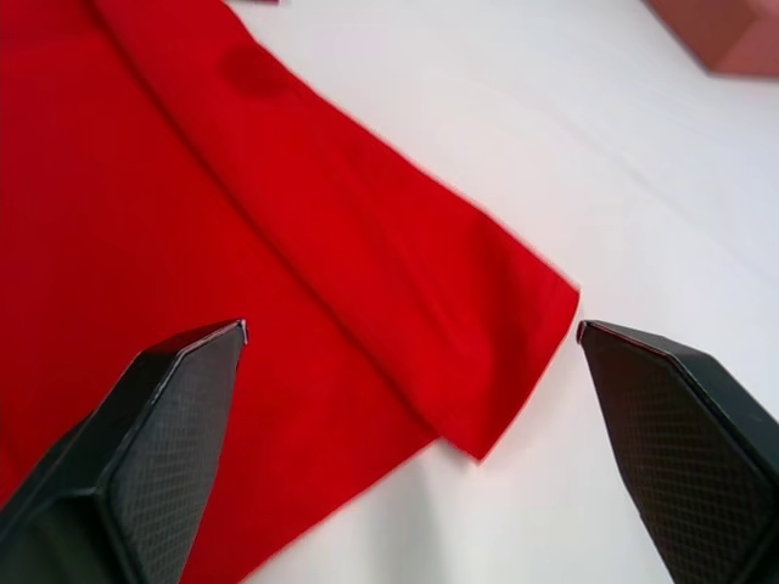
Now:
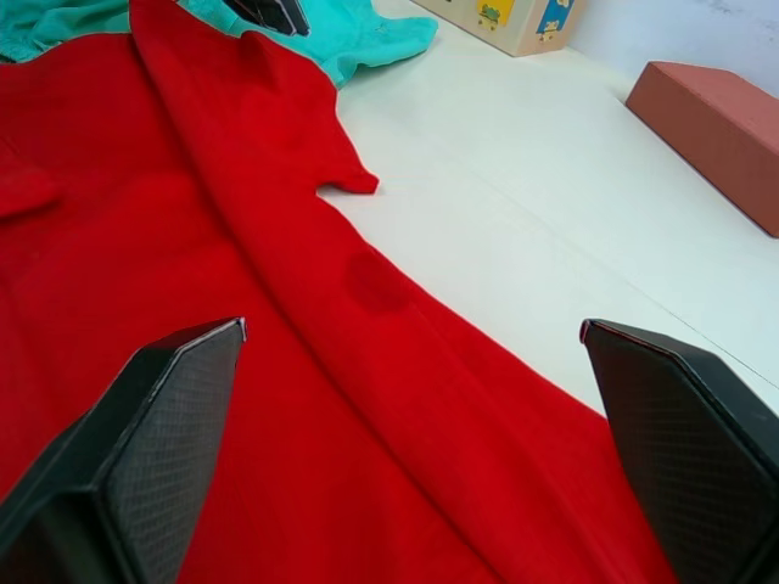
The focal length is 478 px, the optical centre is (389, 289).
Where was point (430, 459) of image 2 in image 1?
[285, 227]
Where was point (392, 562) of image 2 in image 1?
[233, 304]
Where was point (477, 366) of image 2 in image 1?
[354, 158]
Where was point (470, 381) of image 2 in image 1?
[341, 167]
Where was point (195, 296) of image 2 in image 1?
[60, 80]
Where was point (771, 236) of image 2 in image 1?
[713, 74]
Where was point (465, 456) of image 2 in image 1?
[322, 226]
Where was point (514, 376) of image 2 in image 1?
[390, 168]
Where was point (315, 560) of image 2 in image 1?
[157, 298]
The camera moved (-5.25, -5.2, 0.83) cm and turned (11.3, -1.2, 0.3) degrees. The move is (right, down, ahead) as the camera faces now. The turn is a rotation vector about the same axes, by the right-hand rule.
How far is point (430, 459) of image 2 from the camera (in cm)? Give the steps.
Match in image 1: (285, 227)
Lens distortion: small
Without the rotation = (285, 227) rotated by (-11.3, 1.2, -0.3) degrees = (296, 322)
Shift in y = 322 - 459 = -137 px
Pixels from centre = 322 - 289 = 33 px
Depth = (focal length · move down - pixels from centre · move ahead) / shift = (478 · (-5.2) - 33 · 0.83) / (-137) = (-2485.6 - 27.39) / (-137) = -2512.99 / (-137) = 18.3 cm
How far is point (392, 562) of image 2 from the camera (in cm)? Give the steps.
Match in image 1: (233, 304)
Lens distortion: small
Without the rotation = (233, 304) rotated by (-11.3, 1.2, -0.3) degrees = (240, 401)
Shift in y = 401 - 562 = -161 px
Pixels from centre = 401 - 289 = 112 px
Depth = (focal length · move down - pixels from centre · move ahead) / shift = (478 · (-5.2) - 112 · 0.83) / (-161) = (-2485.6 - 92.96) / (-161) = -2578.56 / (-161) = 16.0 cm
